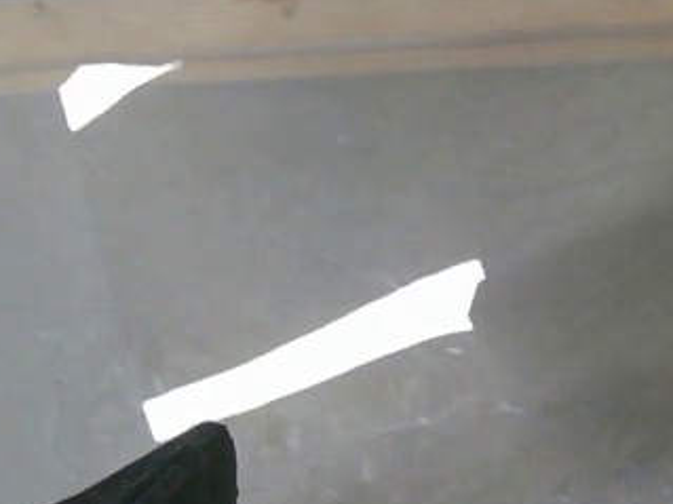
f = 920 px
the surface at (321, 427) camera depth (centimeters): 23.0
est. distance the surface at (298, 429) to the surface at (349, 464) (centimeters): 1.6
distance from the surface at (321, 427) to the surface at (458, 330) (centimeters): 4.5
d(the surface at (39, 334), the surface at (300, 230)) (centimeters): 8.5
the surface at (300, 230) distance from lens (centimeters): 22.7
which farther the surface at (545, 64) or the surface at (39, 334): surface at (39, 334)
the surface at (298, 429) z distance from camera (centimeters): 23.3
